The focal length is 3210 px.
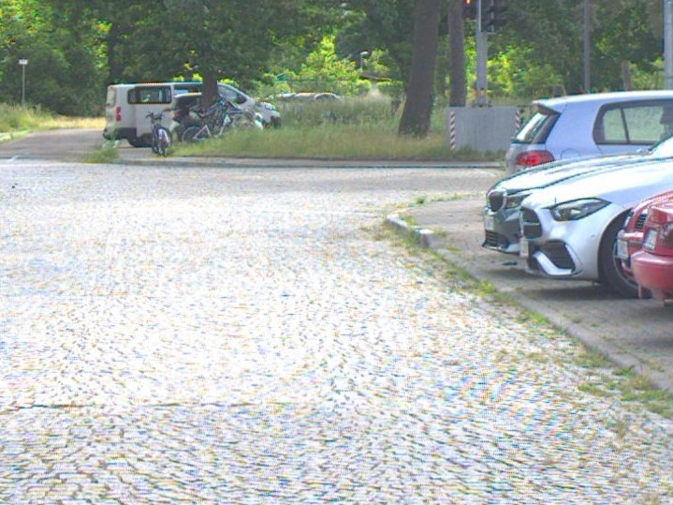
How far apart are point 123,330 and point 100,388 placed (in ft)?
12.0

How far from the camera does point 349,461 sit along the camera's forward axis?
13.3 metres

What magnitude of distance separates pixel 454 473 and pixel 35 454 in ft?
5.65

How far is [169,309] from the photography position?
21.7 meters

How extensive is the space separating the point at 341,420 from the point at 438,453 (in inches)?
54.4

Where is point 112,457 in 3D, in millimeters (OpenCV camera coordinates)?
(-905, 825, 12963)

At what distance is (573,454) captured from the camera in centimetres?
1376

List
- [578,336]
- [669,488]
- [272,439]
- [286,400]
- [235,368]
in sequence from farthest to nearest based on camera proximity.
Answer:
[578,336] > [235,368] > [286,400] > [272,439] > [669,488]

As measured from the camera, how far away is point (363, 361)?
18128 millimetres

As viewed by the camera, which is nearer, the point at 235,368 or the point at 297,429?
the point at 297,429

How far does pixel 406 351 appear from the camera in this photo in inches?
739

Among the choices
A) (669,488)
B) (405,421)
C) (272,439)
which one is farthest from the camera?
(405,421)

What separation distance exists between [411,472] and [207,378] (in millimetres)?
4094

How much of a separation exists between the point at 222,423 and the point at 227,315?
6.77 m

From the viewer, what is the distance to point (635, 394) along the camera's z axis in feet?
55.0

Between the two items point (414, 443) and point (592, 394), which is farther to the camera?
point (592, 394)

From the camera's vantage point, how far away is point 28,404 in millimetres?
15278

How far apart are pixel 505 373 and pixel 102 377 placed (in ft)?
7.30

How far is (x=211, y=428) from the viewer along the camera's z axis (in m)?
14.3

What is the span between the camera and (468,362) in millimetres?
18138

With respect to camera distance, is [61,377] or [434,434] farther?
[61,377]

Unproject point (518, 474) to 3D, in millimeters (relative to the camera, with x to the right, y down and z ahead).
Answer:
(723, 877, 12806)

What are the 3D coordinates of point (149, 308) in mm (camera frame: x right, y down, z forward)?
(-1267, 381, 21728)
